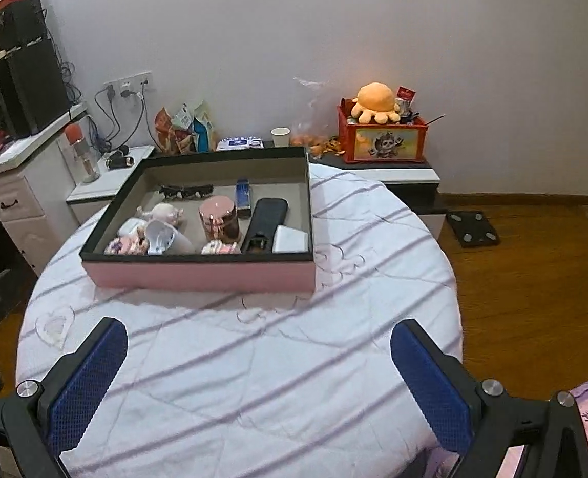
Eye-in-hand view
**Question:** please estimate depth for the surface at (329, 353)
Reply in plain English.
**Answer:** Around 0.271 m.

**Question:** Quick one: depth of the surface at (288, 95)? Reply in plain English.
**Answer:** Estimated at 1.140 m.

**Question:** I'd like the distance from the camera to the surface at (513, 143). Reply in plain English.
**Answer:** Roughly 1.273 m from the viewpoint.

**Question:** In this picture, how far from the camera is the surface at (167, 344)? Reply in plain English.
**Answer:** I'd say 0.278 m.

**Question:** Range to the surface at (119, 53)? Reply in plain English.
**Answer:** Roughly 0.958 m from the viewpoint.

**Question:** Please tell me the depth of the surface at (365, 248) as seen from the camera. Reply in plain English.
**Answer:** The camera is 0.367 m from the surface at (365, 248).

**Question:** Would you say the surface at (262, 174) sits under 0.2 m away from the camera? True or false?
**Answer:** False.

